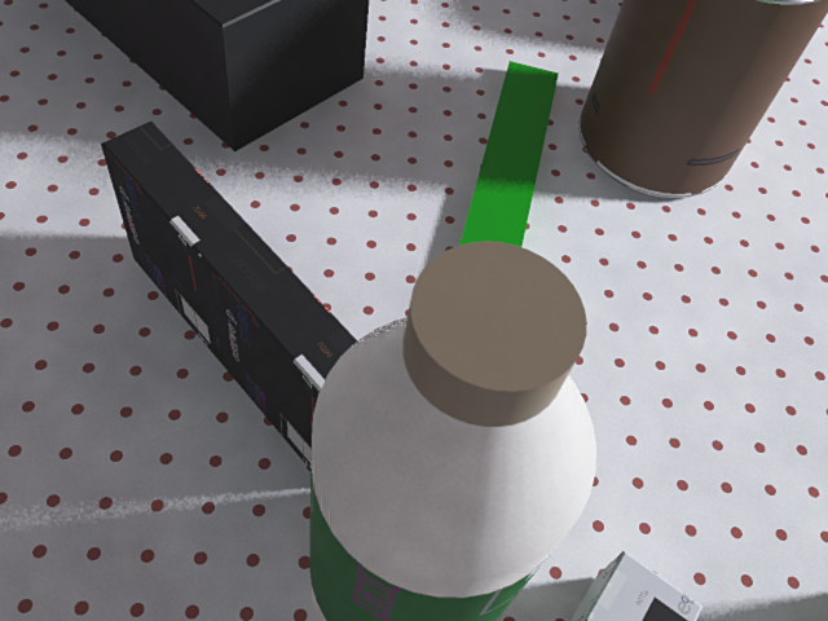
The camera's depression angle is 56 deg.
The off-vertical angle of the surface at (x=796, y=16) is 0 deg.
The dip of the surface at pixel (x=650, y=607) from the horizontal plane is 0 deg.
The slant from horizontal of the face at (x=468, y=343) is 0 deg.
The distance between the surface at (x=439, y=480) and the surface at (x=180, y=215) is 14.4 centimeters.
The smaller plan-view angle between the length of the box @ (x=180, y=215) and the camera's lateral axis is 48 deg.
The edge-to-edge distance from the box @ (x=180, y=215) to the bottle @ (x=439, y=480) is 0.9 centimeters.
